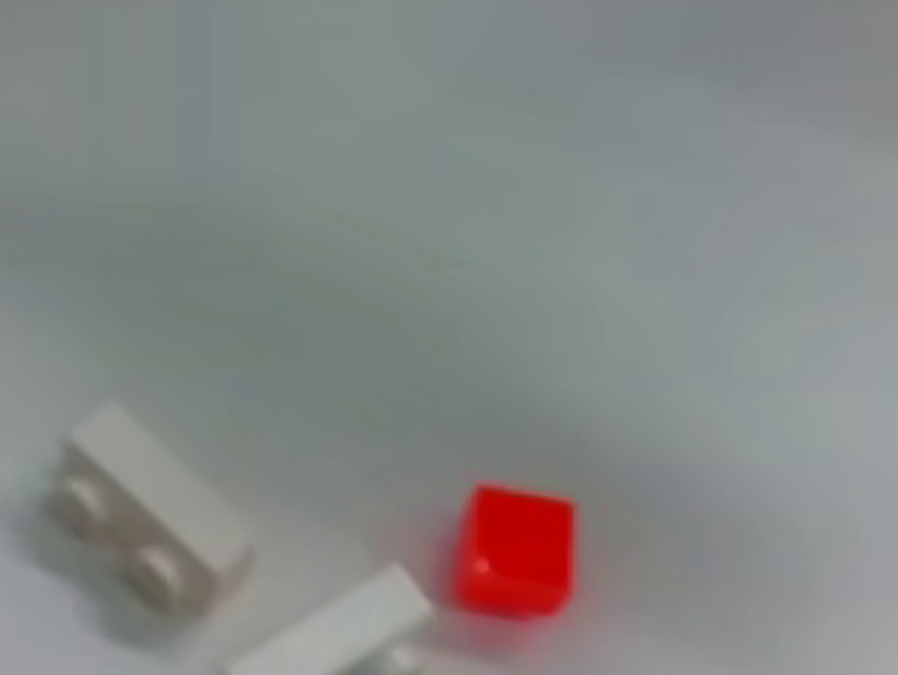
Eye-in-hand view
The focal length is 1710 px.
(1) How wide is the red block, so I know how far to open the claw? Answer in a sentence.
Solution: I'd put it at 17 mm.
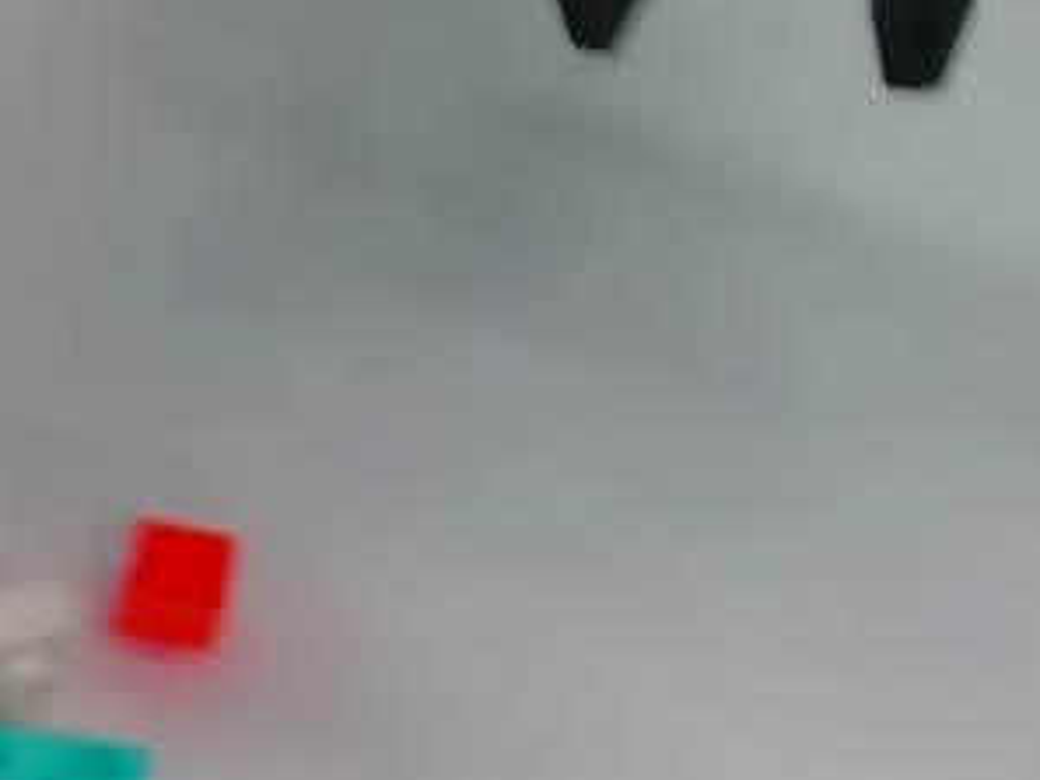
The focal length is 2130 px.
(2) How wide is the small red block, so I know how far to open the claw? Answer in a sentence.
Solution: I'd put it at 16 mm.
